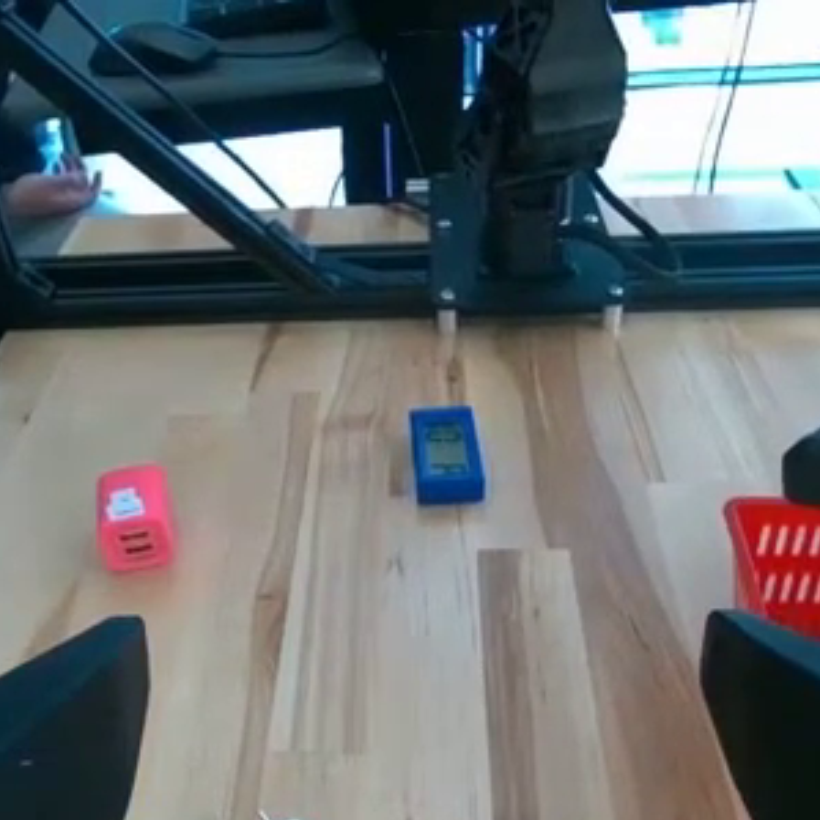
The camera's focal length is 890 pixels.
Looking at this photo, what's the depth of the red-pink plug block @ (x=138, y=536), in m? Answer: Approx. 0.426 meters.
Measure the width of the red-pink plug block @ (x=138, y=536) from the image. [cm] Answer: Approx. 3.5 centimeters.
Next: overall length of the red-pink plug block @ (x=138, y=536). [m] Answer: Approx. 0.052 meters.
